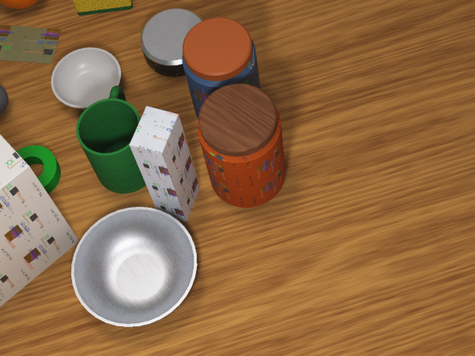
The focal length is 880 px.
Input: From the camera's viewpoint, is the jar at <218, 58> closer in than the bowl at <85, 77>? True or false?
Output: True
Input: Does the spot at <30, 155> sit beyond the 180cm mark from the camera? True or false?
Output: False
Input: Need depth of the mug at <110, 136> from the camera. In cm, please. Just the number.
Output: 104.3
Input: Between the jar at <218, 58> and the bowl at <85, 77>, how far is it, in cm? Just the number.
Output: 23.0
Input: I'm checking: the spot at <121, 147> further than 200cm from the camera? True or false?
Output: False
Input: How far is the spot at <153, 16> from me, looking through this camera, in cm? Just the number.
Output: 110.2
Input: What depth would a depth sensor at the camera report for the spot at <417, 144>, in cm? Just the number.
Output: 102.9
